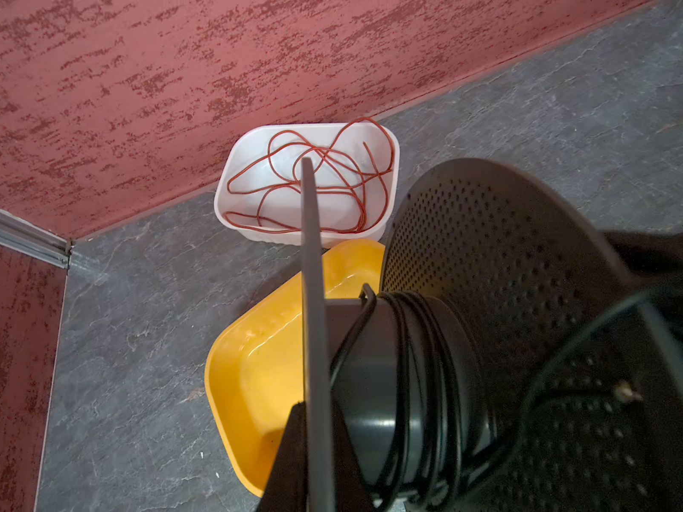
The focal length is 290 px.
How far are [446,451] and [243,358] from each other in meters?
0.305

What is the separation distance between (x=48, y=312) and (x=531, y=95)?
2.841 ft

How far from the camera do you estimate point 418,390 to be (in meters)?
0.107

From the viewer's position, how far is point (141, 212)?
1.605 feet

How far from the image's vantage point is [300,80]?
0.406 meters

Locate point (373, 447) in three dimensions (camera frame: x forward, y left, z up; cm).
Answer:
(10.0, -1.0, -6.1)

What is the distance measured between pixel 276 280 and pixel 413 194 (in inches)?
10.92

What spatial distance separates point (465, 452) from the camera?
0.105 meters

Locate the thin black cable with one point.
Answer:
[418,337]

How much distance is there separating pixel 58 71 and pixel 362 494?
1.555 ft

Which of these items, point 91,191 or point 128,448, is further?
point 91,191

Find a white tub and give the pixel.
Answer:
(245, 222)

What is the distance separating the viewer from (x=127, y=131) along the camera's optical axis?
381 millimetres

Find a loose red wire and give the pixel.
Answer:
(333, 177)

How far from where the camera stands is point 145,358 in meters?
0.387

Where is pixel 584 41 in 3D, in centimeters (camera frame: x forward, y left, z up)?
(46.9, -36.1, 30.2)

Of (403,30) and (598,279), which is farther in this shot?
(403,30)

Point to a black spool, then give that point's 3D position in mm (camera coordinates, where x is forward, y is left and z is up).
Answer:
[386, 354], at (111, -16, -35)

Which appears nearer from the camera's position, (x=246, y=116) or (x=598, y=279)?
(x=598, y=279)

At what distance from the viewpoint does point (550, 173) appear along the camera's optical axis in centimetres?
40.0

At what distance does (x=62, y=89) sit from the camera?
313 mm
